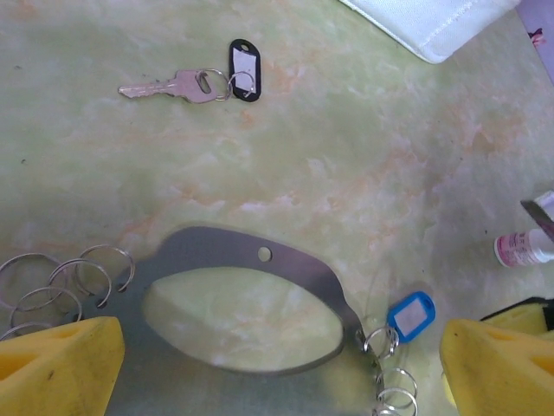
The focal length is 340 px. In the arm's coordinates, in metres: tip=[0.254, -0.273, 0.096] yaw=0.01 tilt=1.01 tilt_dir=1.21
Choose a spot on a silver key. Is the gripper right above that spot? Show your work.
Silver key: pixel (183, 86)
Where the gripper would land: (195, 328)
Gap right in the picture ~ -0.023 m
Gap up in the picture ~ 0.130 m
Picture right, in the arm's axes = (cos(yaw), sin(yaw)) = (cos(0.01), sin(0.01)) = (1.000, 0.010)
Picture up, in the arm's axes = (-sin(yaw), cos(yaw)) = (-0.010, 1.000)
Move = gap right * picture right + gap up * picture up = -0.023 * (1.000, 0.010) + 0.130 * (-0.010, 1.000) = (-0.024, 0.130) m
Target = tip + move = (0.254, -0.273) + (-0.024, 0.130) = (0.230, -0.143) m
Distance to move = sqrt((-0.024)**2 + 0.130**2) = 0.132 m
Lined up (within 0.02 m)? 0.132 >= 0.02, so no
